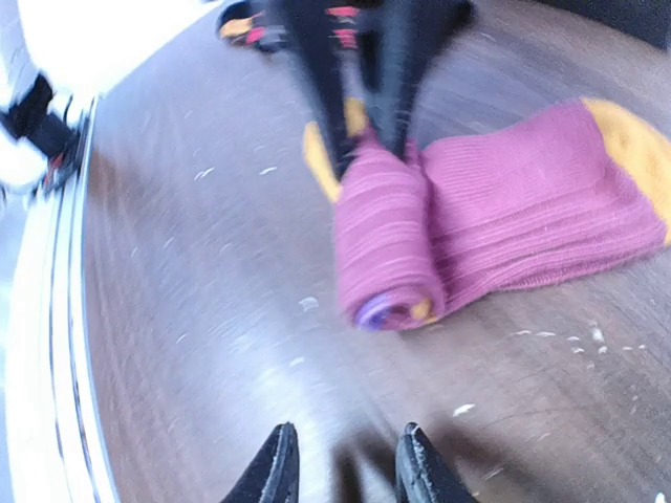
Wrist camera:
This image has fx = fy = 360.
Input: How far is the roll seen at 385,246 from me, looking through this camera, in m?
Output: 0.096 m
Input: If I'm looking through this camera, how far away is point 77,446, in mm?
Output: 141 mm
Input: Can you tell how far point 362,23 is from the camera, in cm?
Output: 12.2 cm
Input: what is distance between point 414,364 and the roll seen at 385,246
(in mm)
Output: 43 mm
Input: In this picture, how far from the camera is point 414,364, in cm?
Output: 11.1 cm
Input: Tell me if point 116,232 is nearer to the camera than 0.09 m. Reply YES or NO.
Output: NO
